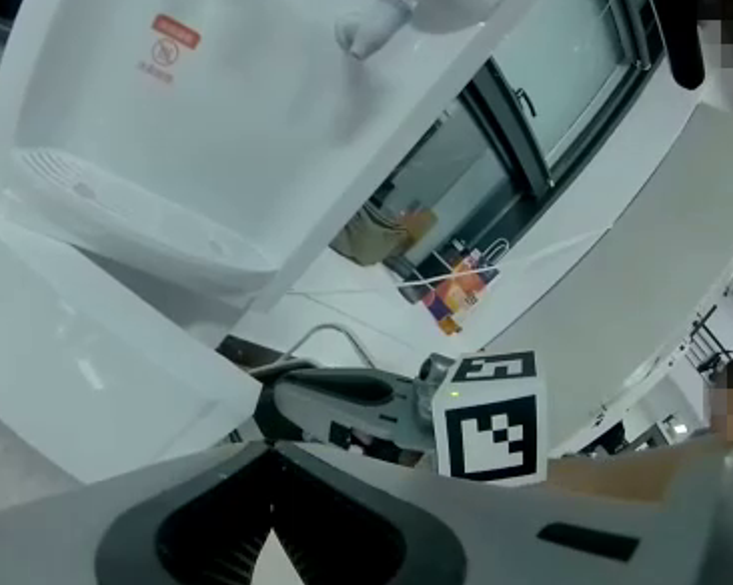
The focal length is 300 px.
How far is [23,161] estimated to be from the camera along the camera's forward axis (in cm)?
10.7

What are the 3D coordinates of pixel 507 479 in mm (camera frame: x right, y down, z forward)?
(89, 107, 167)

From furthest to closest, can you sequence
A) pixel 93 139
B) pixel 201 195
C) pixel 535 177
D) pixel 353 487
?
pixel 535 177, pixel 201 195, pixel 93 139, pixel 353 487

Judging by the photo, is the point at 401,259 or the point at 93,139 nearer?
the point at 93,139

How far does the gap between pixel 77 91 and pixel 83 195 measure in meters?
0.081

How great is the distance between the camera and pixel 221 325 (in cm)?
34.9

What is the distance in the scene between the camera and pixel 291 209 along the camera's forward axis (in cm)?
26.4

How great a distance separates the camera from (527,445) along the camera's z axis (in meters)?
0.167

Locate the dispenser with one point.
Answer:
(289, 39)

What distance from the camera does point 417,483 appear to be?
0.251 ft

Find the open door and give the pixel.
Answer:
[101,359]

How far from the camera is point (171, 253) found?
7.15 inches

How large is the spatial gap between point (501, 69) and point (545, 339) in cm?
91.3

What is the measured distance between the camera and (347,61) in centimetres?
20.8

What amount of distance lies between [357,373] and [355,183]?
16.3 centimetres

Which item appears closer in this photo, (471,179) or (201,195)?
(201,195)

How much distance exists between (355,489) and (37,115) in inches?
10.92

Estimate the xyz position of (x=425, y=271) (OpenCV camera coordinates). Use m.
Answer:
(0.190, -0.066, 1.006)

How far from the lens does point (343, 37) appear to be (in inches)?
7.64
